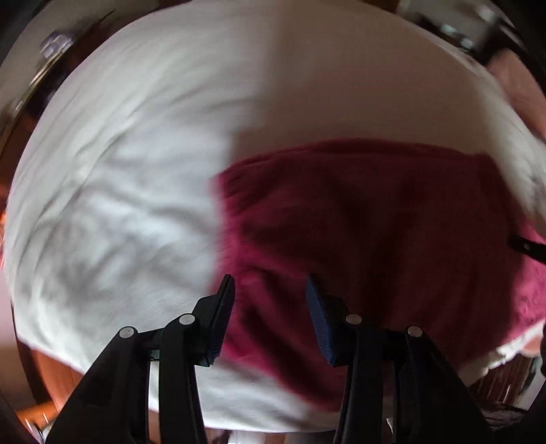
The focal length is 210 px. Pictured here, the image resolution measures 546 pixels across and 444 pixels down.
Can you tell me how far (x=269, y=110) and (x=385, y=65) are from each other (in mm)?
237

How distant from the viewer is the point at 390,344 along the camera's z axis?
66 millimetres

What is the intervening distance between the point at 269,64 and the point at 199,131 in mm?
144

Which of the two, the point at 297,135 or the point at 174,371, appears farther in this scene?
the point at 297,135

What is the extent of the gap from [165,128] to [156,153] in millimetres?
36

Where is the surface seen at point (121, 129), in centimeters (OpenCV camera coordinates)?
(-22.2, -14.5, 23.1)

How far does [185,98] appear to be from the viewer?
0.234m

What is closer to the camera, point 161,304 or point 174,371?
point 174,371

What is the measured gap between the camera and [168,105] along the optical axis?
0.234m

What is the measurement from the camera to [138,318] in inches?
9.16

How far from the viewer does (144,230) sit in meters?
0.235

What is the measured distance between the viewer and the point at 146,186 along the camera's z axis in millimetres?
235

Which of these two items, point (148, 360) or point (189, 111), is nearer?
point (148, 360)

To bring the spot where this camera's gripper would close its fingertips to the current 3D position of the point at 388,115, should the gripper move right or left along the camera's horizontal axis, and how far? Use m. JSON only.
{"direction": "right", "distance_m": 0.161}

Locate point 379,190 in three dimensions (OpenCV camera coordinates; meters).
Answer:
(0.102, -0.034, 0.176)

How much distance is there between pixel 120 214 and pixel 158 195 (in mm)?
74

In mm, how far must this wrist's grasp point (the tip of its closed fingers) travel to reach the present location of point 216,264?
98

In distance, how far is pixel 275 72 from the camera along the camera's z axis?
0.235 m

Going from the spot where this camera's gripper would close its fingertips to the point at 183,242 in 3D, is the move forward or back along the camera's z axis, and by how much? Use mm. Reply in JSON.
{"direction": "forward", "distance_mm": 96}

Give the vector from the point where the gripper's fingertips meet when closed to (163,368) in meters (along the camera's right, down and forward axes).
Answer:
(-0.036, 0.013, -0.079)

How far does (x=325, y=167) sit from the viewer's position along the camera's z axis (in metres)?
0.180

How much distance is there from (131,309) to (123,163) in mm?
209

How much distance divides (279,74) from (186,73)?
14.0 centimetres

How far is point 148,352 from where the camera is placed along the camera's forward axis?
6.4 cm

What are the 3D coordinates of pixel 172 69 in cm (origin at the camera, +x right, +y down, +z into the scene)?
(-15.4, -24.6, 23.4)
